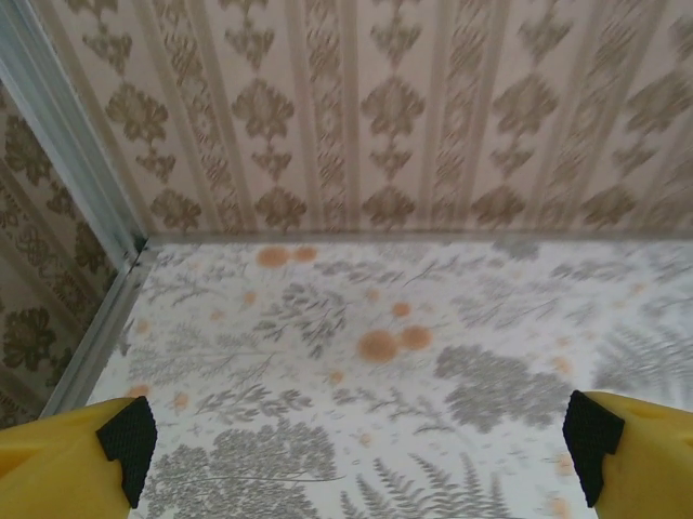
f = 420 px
Tell me the distance from the camera to pixel [232, 503]. Use m. No need to be exact.
The camera is 0.33 m from pixel [232, 503].
From the viewpoint of this shot, is pixel [663, 207] under 0.4 m away? (Y/N)
N
What's the camera's distance to the floral table located at [433, 324]? Use m. No need to be exact.
It's roughly 0.45 m from the lens.
Is pixel [56, 188] more than 0.8 m from where the picture was taken? (Y/N)
N
